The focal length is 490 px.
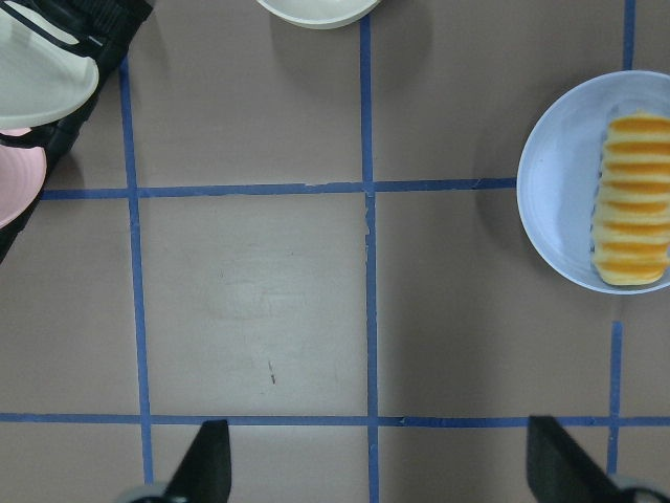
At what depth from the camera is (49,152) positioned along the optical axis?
0.471m

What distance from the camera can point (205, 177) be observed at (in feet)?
1.601

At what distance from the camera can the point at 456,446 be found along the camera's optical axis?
0.499 m

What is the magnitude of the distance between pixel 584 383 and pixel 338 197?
0.307 meters

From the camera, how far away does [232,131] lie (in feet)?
1.580

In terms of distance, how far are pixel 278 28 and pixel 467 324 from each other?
1.125 feet

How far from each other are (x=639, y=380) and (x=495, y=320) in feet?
0.506

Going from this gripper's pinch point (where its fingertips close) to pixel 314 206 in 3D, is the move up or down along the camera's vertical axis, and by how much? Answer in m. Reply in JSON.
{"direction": "up", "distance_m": 0.104}

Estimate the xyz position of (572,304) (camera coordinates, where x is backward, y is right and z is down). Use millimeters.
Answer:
(-478, 231, 50)

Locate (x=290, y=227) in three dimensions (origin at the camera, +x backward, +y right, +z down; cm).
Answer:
(-48.7, -4.7, -2.6)

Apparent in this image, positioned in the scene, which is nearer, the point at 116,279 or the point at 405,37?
the point at 405,37

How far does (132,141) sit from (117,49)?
87 mm

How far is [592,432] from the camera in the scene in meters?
0.488

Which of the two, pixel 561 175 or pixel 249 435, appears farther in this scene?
pixel 249 435

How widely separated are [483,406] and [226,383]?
0.265 metres

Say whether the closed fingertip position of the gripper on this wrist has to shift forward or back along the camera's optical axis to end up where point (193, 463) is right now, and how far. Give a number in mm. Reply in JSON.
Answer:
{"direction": "back", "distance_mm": 41}

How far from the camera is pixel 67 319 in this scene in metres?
0.512

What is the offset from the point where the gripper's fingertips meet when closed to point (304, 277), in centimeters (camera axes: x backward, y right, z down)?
(-33.1, -4.7, -3.3)

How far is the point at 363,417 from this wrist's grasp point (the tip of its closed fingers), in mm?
359

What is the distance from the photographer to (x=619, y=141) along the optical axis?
1.427 ft

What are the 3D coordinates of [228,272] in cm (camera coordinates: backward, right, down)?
(-49.6, -11.1, 2.0)

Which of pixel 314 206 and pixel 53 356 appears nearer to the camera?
pixel 314 206

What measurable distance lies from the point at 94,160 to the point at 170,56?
130 millimetres

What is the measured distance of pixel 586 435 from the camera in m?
0.489

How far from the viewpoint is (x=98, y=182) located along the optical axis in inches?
19.50
